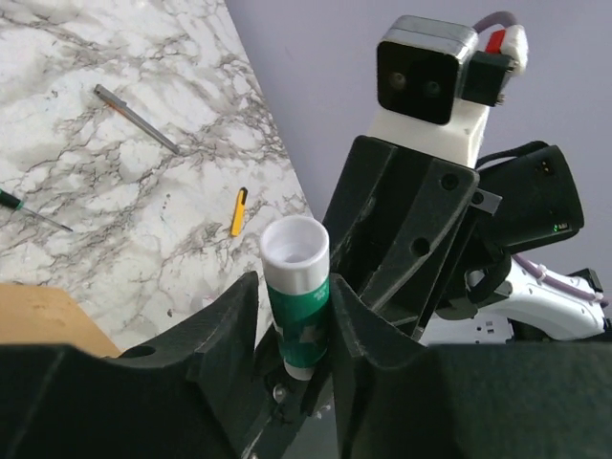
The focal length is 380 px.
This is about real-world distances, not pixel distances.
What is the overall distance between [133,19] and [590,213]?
81.5cm

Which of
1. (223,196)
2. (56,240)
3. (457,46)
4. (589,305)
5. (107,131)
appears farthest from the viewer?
(223,196)

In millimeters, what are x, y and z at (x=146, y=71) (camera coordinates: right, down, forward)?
(-232, -233, 532)

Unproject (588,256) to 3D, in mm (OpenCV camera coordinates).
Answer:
(518, 42, 687)

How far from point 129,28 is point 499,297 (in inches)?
22.90

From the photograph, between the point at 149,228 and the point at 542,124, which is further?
the point at 542,124

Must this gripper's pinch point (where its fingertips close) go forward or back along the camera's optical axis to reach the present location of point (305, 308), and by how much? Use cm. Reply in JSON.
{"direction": "back", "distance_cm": 3.3}

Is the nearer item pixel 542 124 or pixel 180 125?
pixel 180 125

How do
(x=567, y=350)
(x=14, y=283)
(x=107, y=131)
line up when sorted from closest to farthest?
(x=567, y=350) → (x=14, y=283) → (x=107, y=131)

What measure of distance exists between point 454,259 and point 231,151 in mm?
529

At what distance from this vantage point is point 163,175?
0.507 meters

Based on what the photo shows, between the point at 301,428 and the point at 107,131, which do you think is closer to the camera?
the point at 107,131

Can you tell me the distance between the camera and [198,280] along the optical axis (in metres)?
0.510

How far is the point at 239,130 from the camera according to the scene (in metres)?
0.691

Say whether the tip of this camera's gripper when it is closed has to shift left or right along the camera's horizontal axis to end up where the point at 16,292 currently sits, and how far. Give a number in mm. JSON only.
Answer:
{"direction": "left", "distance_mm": 238}

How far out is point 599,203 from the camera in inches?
25.70

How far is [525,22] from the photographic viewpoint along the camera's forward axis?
61.1cm

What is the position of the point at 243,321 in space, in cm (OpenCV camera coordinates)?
(-1.7, 2.3, 9.9)

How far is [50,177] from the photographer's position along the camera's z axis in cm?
37.7

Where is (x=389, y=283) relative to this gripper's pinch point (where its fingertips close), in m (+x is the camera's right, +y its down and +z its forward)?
(0.041, 0.002, 0.009)

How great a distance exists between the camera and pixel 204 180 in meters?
0.573

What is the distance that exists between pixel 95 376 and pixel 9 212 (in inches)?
15.48

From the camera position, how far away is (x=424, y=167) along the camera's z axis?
0.595ft

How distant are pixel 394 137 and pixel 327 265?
0.111 meters

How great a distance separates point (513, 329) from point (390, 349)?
496mm

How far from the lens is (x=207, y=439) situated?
67 mm

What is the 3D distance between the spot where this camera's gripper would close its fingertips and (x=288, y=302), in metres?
0.035
